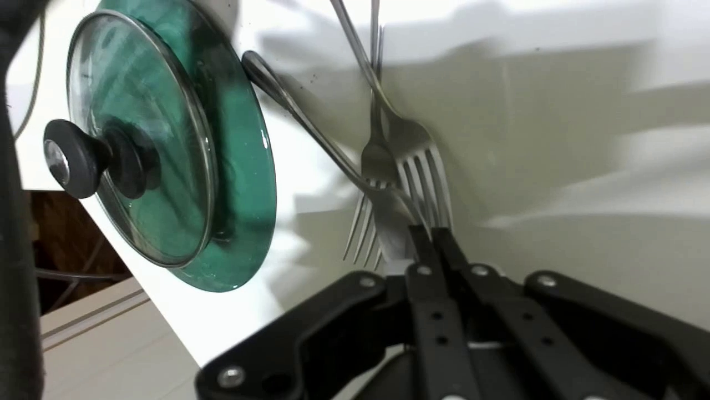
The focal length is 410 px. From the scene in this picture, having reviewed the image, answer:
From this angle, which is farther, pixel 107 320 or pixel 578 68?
pixel 107 320

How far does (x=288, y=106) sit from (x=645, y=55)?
164mm

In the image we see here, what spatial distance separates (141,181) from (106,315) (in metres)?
1.373

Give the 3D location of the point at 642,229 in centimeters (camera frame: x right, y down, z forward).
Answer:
(10.7, 1.0, 15.3)

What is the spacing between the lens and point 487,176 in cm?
18.1

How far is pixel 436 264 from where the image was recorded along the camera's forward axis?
5.31 inches

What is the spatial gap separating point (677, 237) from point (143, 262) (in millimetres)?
431

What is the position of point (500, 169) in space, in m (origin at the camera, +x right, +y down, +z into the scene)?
(0.062, -0.015, 0.177)

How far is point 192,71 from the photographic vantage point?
0.258m

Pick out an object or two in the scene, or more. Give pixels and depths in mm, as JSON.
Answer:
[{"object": "black knob", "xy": [71, 158], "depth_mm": 259}, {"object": "green lid", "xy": [244, 223], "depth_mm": 282}, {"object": "silver spoon", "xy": [389, 223], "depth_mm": 184}]

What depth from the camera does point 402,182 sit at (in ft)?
0.623

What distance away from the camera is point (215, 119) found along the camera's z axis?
26.0cm

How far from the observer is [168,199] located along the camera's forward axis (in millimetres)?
307

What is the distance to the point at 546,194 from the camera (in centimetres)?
16.9

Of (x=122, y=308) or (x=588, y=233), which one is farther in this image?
(x=122, y=308)

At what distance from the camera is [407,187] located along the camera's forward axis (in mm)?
188

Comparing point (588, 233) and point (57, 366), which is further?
point (57, 366)
